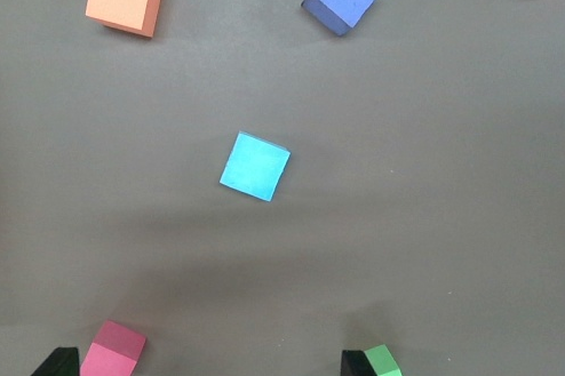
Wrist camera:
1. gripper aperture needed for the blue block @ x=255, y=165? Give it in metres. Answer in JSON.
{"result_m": 0.059}
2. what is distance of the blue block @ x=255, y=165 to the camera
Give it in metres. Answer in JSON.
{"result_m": 0.490}
